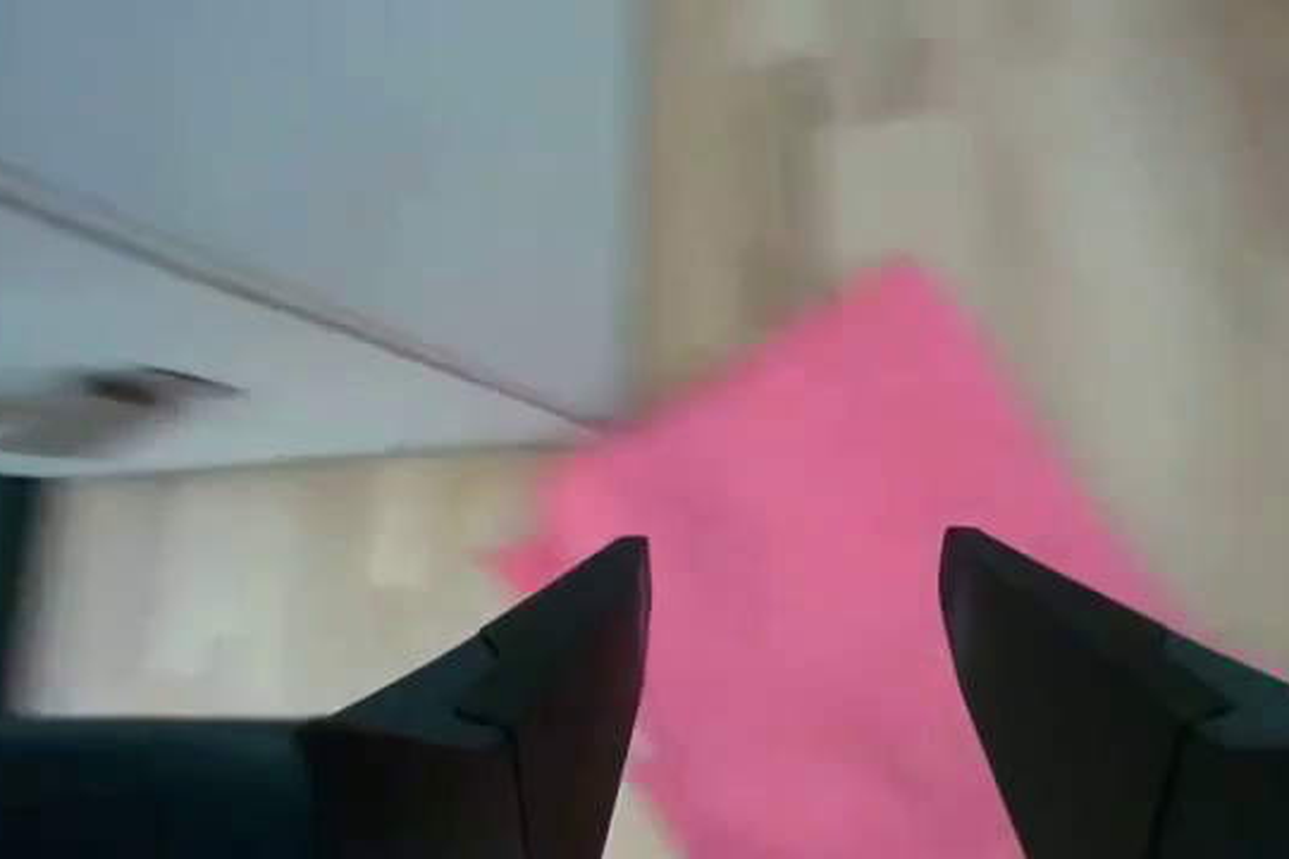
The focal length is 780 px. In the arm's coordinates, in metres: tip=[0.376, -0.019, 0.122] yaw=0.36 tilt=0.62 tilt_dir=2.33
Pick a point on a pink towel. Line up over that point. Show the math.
Pink towel: at (848, 549)
Where the gripper would land: (888, 594)
Gap right in the image ≈ -0.012 m
Gap up in the image ≈ 0.014 m
Image right, in the arm's axes = (cos(yaw), sin(yaw)) = (cos(0.36), sin(0.36)) = (0.936, 0.352)
Image up, in the arm's axes = (-sin(yaw), cos(yaw)) = (-0.352, 0.936)
Move = gap right × image right + gap up × image up = -0.012 × (0.936, 0.352) + 0.014 × (-0.352, 0.936) = (-0.016, 0.009) m
New position = tip + move = (0.376, -0.019) + (-0.016, 0.009) = (0.360, -0.010) m
Distance to move = √((-0.016)² + 0.009²) = 0.018 m
Lined up before the move (within 0.02 m)? 0.018 < 0.02, so yes
